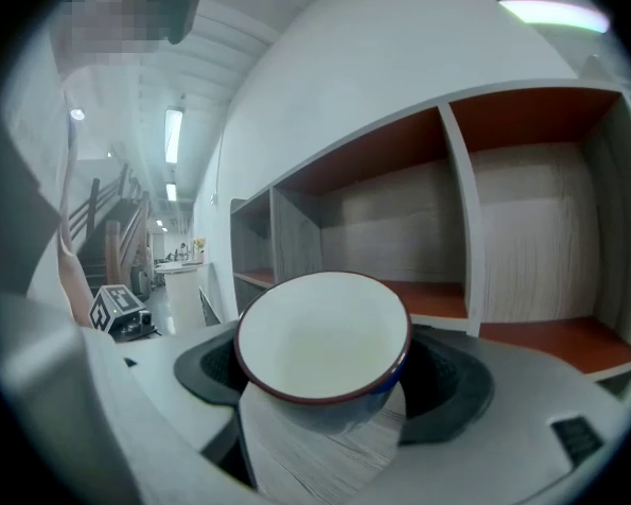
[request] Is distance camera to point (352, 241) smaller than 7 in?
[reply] No.
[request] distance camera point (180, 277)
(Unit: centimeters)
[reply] Looks like 108.7 cm.
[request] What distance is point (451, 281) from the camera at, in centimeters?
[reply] About 21.0 cm.
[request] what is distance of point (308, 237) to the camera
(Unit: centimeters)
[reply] 37.5 cm.
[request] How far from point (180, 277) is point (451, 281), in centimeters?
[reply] I get 158.7 cm.
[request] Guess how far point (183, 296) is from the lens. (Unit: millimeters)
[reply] 1111 mm or so.
